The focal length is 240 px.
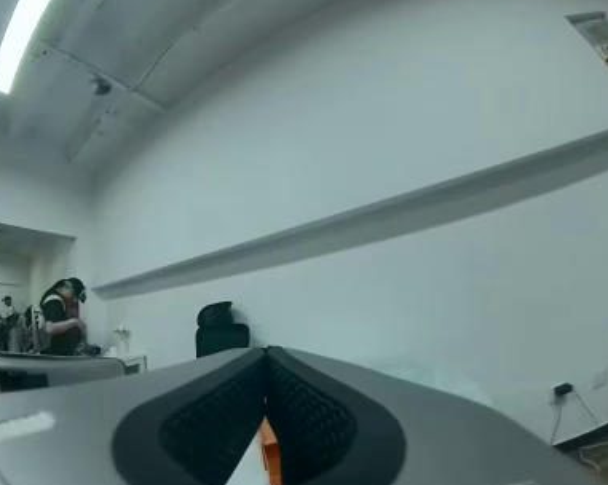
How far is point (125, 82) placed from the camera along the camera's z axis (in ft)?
5.143

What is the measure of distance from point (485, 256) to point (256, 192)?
4.151 feet

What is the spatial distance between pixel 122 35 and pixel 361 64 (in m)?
1.917

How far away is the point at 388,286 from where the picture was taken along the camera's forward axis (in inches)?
47.00

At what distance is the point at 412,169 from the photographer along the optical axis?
42.23 inches

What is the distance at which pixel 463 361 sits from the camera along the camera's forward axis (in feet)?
3.269

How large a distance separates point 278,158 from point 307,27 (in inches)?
43.92

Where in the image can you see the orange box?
[267,458]

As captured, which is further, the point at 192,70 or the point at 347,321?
the point at 192,70

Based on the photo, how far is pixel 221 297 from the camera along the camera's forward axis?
1.591 m

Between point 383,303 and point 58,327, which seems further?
point 58,327

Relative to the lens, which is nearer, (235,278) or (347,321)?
(347,321)

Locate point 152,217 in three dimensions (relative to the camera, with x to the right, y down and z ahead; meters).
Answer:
(-1.297, -0.210, 1.816)

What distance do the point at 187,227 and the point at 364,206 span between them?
4.010 feet

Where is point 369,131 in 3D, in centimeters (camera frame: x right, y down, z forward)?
(34.8, -56.7, 117.4)

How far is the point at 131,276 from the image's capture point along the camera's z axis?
1860 mm

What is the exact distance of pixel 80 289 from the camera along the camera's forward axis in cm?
168.1

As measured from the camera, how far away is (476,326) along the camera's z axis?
1.002 metres
